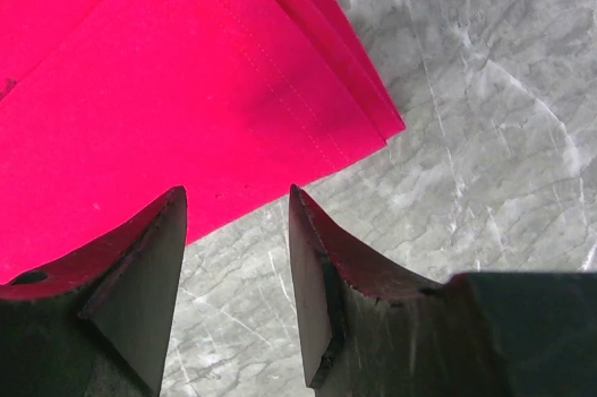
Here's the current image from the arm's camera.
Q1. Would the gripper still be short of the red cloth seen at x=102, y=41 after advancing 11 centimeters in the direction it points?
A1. no

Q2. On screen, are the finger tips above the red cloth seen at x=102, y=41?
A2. no

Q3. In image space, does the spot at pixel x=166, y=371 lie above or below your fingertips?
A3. below

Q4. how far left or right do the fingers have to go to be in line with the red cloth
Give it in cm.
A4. left by 5.4

